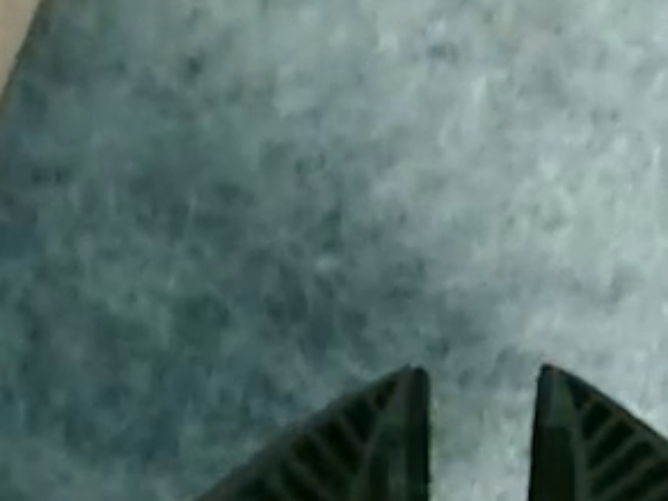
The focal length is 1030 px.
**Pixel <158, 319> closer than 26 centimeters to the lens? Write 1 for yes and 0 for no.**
1

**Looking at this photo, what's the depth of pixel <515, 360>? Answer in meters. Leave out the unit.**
0.137

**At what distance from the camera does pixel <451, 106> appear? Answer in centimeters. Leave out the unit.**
14.1

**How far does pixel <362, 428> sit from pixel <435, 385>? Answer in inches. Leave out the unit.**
0.9

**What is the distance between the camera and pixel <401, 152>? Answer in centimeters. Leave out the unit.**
14.1

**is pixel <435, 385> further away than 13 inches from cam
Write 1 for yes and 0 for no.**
0

